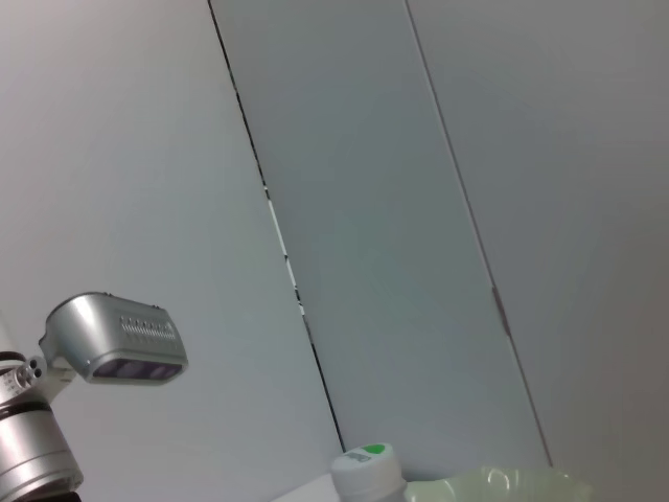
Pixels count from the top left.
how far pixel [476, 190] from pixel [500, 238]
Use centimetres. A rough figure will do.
approximately 5 cm
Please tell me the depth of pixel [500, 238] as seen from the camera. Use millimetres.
approximately 566 mm
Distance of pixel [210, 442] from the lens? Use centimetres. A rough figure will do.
approximately 84 cm
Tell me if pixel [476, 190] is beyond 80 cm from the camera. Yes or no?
no
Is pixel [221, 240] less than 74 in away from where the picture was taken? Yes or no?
yes
